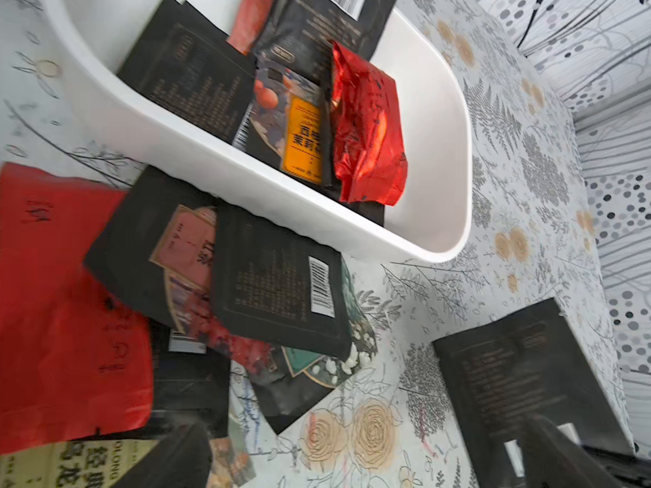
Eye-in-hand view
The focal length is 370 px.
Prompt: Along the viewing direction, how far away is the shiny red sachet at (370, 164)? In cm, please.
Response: 21.4 centimetres

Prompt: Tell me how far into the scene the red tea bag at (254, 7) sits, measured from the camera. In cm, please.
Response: 23.8 centimetres

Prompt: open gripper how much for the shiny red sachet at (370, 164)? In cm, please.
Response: 4.0 centimetres

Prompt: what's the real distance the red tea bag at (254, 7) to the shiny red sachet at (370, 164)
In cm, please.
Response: 12.6 centimetres

